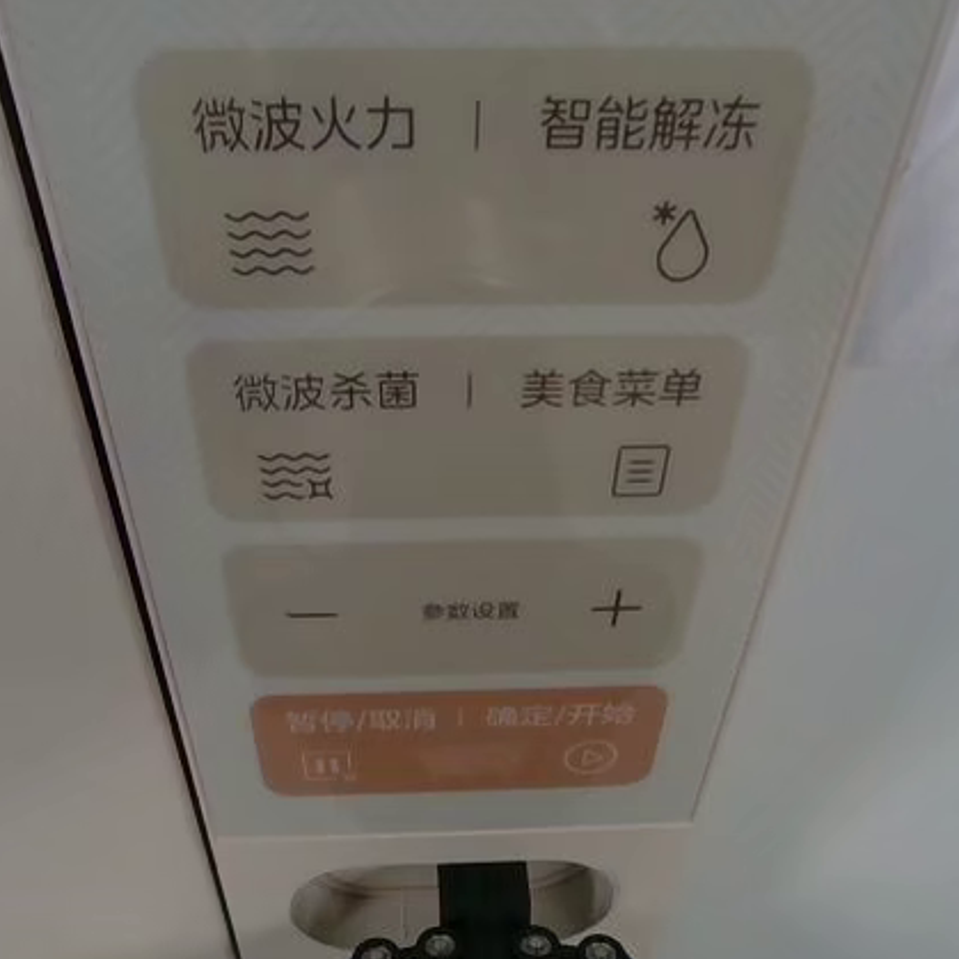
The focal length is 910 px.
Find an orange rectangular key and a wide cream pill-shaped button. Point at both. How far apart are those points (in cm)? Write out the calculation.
Orange rectangular key: at (458, 740), depth: about 13.0 cm
Wide cream pill-shaped button: at (358, 900), depth: about 17.3 cm
Offset across the image: about 4.4 cm
Depth offset = 17.3 - 13.0 = 4.3 cm
Distance = sqrt(offset across the image^2 + depth offset^2) = sqrt(4.4^2 + 4.3^2) = 6.2 cm
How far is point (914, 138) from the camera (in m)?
0.08
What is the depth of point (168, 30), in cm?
7.2
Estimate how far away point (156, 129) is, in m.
0.08
